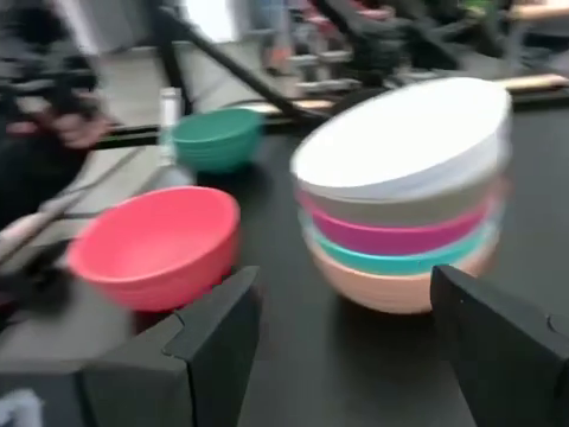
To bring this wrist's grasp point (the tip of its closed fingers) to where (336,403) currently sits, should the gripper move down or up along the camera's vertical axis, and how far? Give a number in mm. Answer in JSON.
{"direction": "down", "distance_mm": 112}

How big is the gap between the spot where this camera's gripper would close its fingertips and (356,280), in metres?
0.147

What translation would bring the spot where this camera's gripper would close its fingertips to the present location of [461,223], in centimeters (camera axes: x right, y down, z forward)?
(8.5, -1.3, 10.8)

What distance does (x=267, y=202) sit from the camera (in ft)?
1.643

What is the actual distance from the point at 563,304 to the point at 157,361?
33.7 cm

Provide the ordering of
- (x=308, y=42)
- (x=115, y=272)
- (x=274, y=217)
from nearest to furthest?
(x=115, y=272), (x=274, y=217), (x=308, y=42)

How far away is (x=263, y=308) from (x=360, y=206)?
17.0 cm

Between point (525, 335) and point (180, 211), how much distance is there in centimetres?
38.9

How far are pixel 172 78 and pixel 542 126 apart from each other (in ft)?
1.972

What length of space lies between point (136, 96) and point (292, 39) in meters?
2.088

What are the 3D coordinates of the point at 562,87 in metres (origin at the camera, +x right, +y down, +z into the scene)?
(0.467, -0.212, 0.614)

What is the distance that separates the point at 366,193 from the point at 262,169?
1.260 ft

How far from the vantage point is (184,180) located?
597mm

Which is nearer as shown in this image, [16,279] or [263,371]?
[263,371]

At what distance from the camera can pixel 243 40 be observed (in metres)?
4.302

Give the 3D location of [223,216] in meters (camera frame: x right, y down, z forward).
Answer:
(-0.060, 0.003, 0.387)

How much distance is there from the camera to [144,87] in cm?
375.5

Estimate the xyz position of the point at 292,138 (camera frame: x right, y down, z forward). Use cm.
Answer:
(1.4, -12.9, 65.9)

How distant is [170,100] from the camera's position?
0.689m

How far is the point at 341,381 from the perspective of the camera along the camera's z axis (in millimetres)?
275

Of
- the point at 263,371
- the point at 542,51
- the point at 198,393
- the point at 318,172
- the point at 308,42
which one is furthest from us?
the point at 542,51

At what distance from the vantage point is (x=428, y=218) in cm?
21.0

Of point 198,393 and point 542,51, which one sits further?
point 542,51

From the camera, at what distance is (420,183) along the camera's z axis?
198 millimetres

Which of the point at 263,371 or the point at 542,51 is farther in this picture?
the point at 542,51

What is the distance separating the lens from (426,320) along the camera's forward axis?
0.993 ft

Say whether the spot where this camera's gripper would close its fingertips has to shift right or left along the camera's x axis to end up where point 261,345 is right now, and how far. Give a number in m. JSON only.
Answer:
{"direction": "left", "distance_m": 0.036}
